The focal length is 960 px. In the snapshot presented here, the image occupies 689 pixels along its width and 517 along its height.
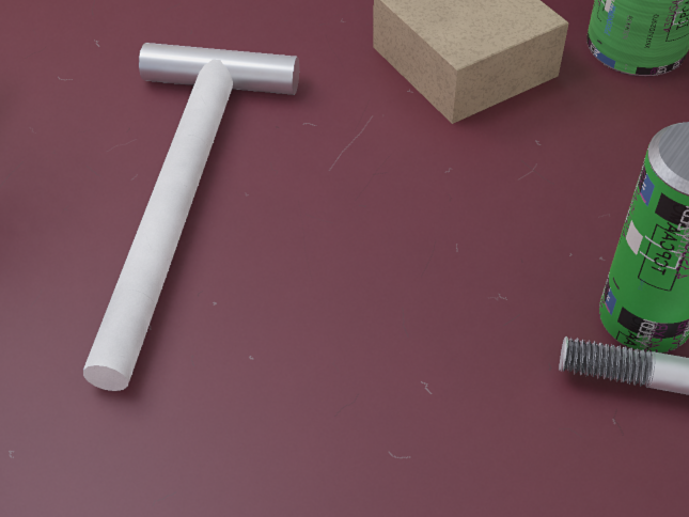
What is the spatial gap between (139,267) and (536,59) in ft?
1.023

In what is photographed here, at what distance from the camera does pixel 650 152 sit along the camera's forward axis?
18.08 inches

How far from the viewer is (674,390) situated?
50.9cm

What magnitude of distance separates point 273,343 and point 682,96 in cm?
35.1

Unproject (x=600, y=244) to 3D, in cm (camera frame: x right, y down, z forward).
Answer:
(15.9, -0.9, 59.4)

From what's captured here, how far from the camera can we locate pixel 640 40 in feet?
2.189

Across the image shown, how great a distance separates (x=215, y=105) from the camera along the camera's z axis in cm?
64.8

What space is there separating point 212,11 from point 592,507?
475 millimetres

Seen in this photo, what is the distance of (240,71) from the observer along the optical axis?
2.201 feet

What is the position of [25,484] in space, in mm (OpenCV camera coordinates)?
(-163, 115, 496)

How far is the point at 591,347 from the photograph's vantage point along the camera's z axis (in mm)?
518

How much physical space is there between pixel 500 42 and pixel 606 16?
8.8 centimetres

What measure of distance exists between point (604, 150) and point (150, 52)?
322mm

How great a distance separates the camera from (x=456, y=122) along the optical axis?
26.24 inches

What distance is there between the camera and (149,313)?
0.545m

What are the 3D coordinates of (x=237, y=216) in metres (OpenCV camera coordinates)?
(-0.068, -0.027, 0.613)

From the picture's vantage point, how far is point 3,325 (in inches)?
22.06
